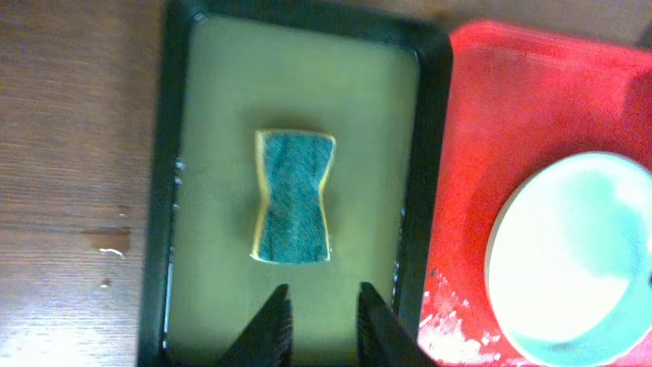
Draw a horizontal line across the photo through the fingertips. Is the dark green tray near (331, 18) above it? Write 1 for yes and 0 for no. 1
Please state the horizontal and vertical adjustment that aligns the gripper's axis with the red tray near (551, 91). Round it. Right by 20 centimeters, up by 2 centimeters
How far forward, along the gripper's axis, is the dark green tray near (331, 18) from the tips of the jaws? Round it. 19 centimeters
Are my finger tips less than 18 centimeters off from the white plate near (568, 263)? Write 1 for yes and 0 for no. 0
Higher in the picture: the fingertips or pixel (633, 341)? The fingertips
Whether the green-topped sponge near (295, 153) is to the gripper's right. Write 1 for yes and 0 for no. 0
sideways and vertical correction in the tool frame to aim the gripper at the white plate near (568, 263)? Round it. Right by 22 centimeters, down by 13 centimeters
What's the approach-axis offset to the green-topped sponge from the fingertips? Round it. 14 centimeters
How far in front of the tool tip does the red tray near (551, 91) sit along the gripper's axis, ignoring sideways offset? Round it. 22 centimeters
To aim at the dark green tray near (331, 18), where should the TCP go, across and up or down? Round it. Right by 0 centimeters, up by 7 centimeters
